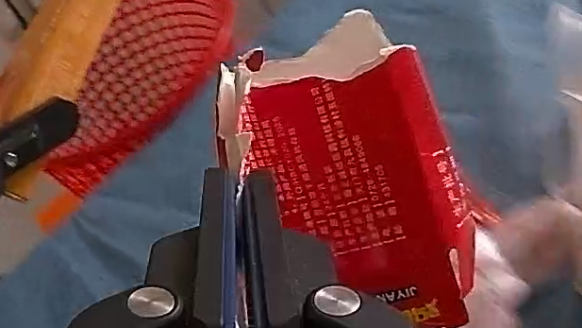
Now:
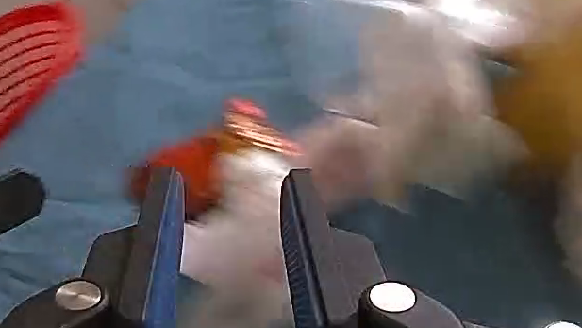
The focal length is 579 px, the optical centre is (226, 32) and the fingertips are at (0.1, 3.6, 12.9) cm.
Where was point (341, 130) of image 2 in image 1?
[555, 215]
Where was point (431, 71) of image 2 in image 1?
out of view
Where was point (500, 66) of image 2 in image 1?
out of view
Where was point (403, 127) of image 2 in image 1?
out of view
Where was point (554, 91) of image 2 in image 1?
out of view
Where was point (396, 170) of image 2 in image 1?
out of view
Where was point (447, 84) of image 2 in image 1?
out of view
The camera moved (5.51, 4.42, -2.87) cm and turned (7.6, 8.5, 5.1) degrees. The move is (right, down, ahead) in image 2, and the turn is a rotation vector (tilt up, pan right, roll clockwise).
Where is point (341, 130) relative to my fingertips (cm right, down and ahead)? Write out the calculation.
Same point in image 1: (555, 215)
Lens distortion: too large to triangulate
Depth ≈ 21.2 cm
Right of the camera = (x − centre x) × depth ÷ focal length = (341 − 226) × 21.2 ÷ 579 = 4.2 cm
Down from the camera = (y − centre y) × depth ÷ focal length = (130 − 32) × 21.2 ÷ 579 = 3.6 cm
From the fingertips = (right, down, depth) − fingertips = (4.2, 3.6, 21.2) − (0.1, 3.6, 12.9) = (4.1, 0.0, 8.3) cm
Between the fingers? no
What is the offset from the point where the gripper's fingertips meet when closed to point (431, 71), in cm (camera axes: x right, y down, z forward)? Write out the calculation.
Same point in image 1: out of view, so can't triangulate
Depth ≈ 18.4 cm
Right of the camera ≈ 6.8 cm
Down from the camera ≈ 1.3 cm
From the fingertips = (right, down, depth) − fingertips = (6.8, 1.3, 18.4) − (0.1, 3.6, 12.9) = (6.7, -2.3, 5.5) cm
Between the fingers? no
